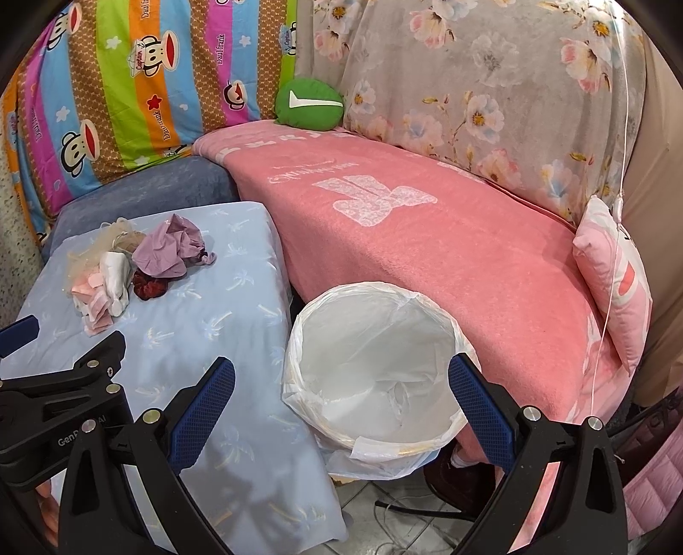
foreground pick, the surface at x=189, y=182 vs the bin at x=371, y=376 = bin at x=371, y=376
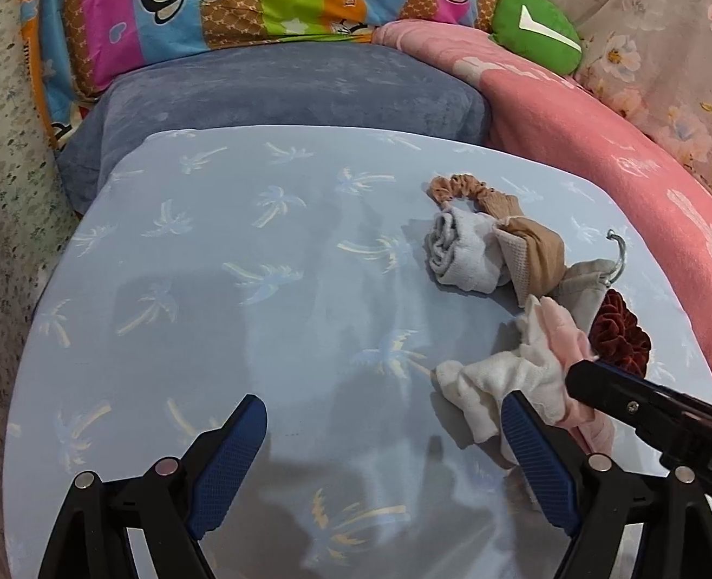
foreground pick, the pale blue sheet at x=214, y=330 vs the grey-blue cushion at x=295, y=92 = pale blue sheet
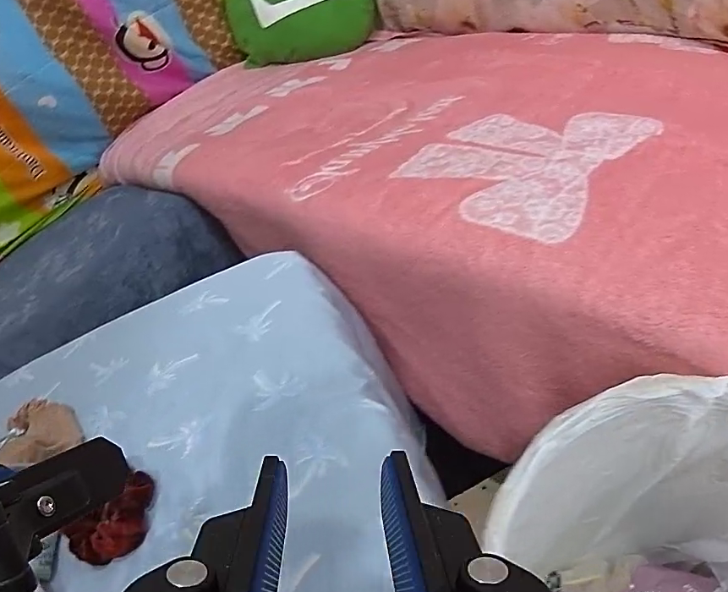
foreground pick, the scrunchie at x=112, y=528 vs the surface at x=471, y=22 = scrunchie at x=112, y=528
